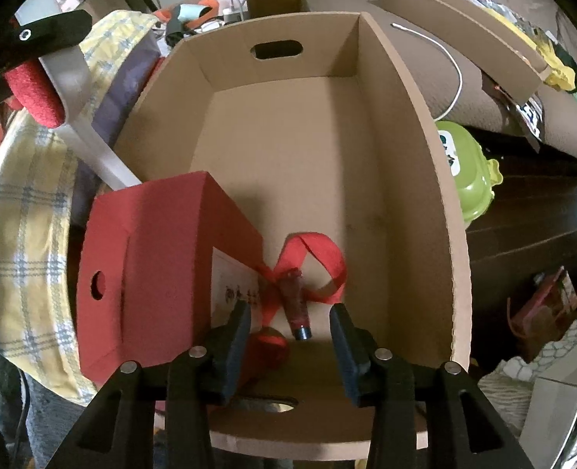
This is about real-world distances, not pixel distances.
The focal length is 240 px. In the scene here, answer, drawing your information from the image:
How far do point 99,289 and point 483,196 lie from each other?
0.469 m

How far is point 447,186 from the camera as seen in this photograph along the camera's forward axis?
0.326 ft

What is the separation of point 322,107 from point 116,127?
0.226 m

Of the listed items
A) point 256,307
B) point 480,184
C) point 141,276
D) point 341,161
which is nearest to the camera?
point 141,276

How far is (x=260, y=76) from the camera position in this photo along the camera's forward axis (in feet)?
0.907

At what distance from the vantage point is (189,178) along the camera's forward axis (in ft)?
0.347

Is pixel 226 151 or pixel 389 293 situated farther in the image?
pixel 226 151

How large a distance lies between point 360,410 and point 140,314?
0.416 ft

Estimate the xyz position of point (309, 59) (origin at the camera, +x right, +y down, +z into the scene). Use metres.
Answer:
(0.026, -0.228, 0.248)

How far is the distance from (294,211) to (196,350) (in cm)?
16.5

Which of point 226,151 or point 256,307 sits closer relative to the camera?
point 256,307

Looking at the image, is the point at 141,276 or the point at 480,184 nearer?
the point at 141,276

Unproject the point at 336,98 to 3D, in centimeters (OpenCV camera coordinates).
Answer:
(5.9, -17.0, 25.7)

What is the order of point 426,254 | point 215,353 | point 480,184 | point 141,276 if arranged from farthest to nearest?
point 480,184
point 426,254
point 141,276
point 215,353

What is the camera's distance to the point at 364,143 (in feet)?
0.758

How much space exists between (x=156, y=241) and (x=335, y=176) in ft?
0.576

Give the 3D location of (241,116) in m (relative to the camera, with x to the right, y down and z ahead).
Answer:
(-0.058, -0.147, 0.268)

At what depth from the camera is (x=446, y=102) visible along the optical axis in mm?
283

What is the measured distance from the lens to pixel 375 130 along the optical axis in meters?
0.218

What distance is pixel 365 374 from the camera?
0.063m

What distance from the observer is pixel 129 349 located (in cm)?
8.3

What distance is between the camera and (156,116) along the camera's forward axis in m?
0.184

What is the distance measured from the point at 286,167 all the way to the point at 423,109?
147 millimetres
